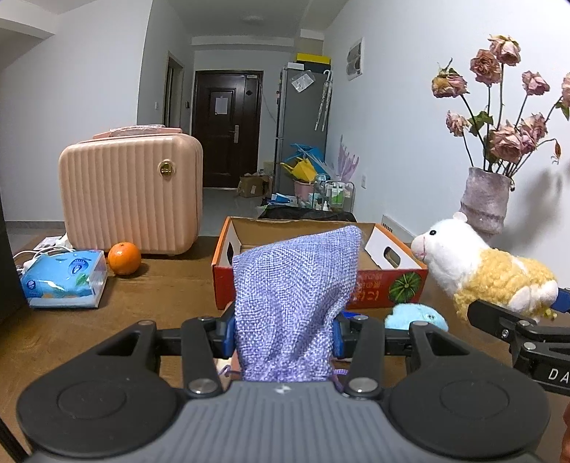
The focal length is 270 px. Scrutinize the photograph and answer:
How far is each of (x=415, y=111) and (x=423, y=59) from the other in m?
0.29

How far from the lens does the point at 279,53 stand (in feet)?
13.24

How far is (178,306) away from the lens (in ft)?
1.22

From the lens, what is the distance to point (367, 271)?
1.224 ft

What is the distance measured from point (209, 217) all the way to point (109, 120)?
5.488 feet

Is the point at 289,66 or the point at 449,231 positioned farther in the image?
the point at 289,66

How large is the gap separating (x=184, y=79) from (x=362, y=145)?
127.06 inches

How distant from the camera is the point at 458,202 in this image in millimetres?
939

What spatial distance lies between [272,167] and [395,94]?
3354 mm

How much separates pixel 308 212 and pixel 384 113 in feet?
2.89

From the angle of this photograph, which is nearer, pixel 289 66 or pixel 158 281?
pixel 158 281

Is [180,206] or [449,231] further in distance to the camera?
[180,206]

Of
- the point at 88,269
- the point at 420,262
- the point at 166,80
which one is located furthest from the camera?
the point at 166,80

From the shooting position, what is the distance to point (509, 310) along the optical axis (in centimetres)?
11.9

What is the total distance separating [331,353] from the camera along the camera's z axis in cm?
11.2

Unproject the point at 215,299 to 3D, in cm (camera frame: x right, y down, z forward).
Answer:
(-9.8, 9.6, 37.0)

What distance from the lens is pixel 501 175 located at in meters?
0.49

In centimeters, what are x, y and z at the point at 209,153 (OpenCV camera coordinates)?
(-133.7, -139.1, 459.5)

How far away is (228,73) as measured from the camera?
4.12 meters

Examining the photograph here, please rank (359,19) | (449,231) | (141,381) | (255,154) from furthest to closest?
(255,154) → (359,19) → (449,231) → (141,381)

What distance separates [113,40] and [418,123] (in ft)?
9.51

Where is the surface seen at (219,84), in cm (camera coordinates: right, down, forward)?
(-113.0, -256.0, 417.8)

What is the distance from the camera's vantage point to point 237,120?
14.606 feet
